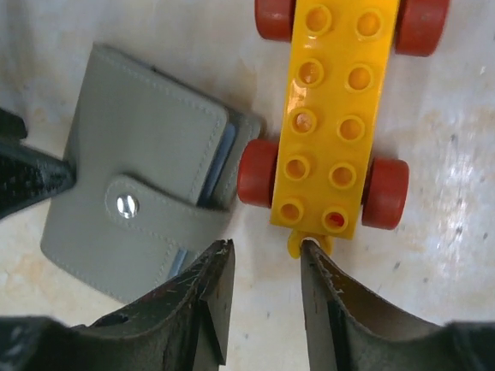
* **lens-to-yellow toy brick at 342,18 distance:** 11.6 cm
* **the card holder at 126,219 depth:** 15.7 cm
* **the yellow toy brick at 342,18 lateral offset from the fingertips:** Right 2.6 cm
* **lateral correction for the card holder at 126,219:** Left
